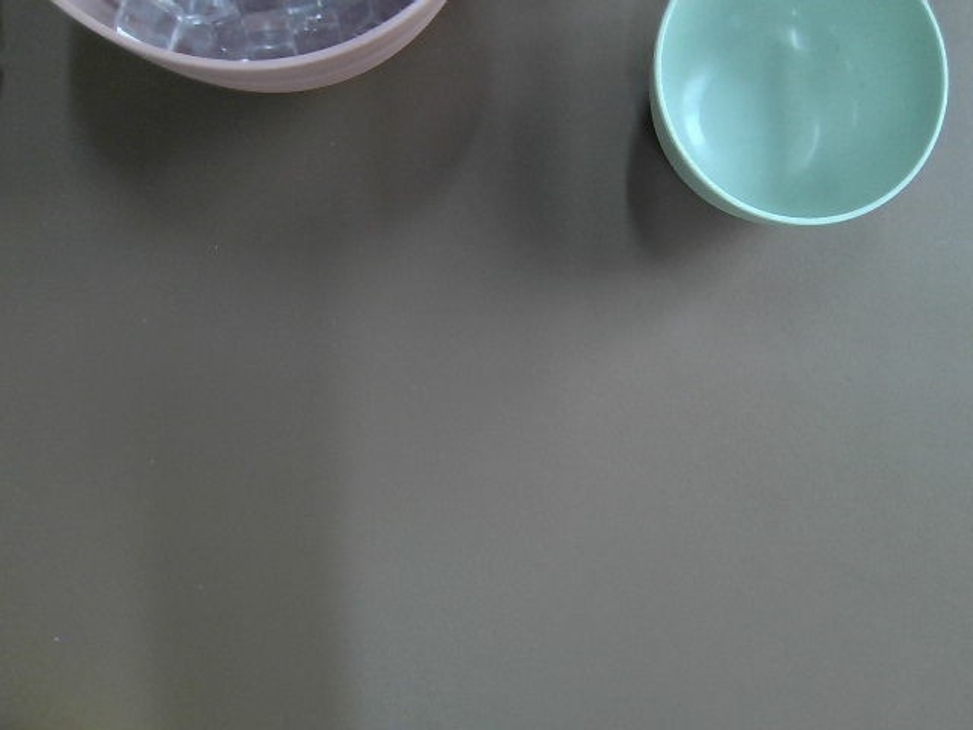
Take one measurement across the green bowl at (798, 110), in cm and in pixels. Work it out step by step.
True size ≈ 13.1 cm
Opposite edges: (652, 112), (944, 112)
Size in pixels = 944 - 652 = 292 px
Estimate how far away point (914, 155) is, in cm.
31.2
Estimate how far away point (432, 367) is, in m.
0.349
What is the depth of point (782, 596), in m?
0.360
